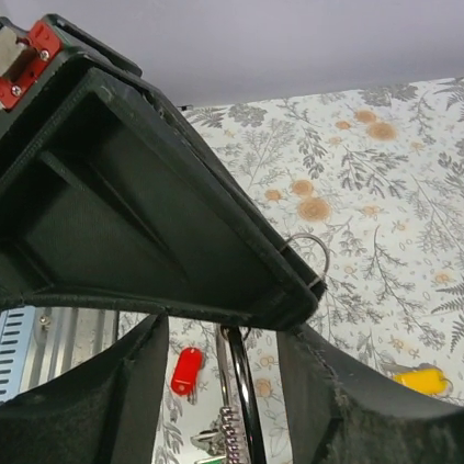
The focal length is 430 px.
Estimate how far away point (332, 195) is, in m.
0.535
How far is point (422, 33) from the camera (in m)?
0.676
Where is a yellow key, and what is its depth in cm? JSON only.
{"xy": [425, 381], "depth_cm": 38.1}
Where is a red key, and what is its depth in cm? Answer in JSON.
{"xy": [189, 365], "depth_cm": 41.1}
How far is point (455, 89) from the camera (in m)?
0.646
